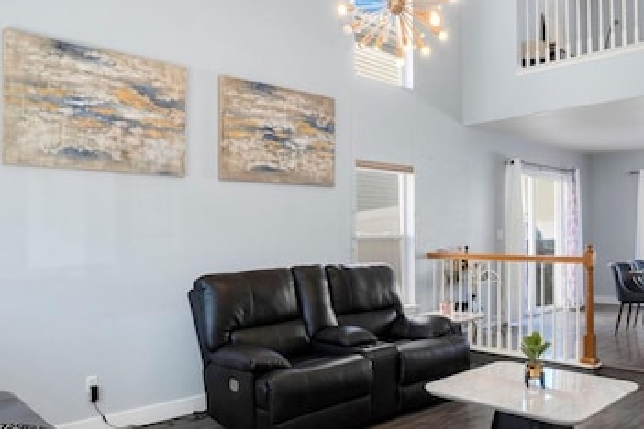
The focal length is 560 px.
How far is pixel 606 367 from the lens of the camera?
456cm

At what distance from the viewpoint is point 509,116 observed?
600 cm

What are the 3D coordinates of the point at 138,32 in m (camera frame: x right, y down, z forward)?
(-1.21, -1.21, 3.86)

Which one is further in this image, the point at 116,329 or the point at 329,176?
the point at 329,176

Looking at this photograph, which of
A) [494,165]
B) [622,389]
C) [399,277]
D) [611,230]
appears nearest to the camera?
[622,389]

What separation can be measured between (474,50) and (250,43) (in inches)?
117

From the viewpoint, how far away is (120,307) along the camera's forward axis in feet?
12.2

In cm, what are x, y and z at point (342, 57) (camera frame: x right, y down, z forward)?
(19, -141, 509)

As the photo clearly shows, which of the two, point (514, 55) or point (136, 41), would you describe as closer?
point (136, 41)

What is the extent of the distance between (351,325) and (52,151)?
236 cm

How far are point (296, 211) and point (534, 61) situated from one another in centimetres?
329

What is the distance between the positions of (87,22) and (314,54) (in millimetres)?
1881

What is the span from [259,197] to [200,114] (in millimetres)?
768

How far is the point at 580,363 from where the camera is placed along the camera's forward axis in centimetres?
462

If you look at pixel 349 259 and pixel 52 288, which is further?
pixel 349 259

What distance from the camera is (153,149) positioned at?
386 centimetres

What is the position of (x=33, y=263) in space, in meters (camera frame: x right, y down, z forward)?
(-1.69, 0.29, 3.38)

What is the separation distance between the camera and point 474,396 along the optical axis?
9.27 feet

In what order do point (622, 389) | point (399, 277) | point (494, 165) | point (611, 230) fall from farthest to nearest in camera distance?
point (611, 230) → point (494, 165) → point (399, 277) → point (622, 389)

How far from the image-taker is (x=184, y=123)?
401 centimetres

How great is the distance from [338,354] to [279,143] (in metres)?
1.79

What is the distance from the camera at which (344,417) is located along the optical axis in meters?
3.36

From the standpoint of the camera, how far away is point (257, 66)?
4.47 meters
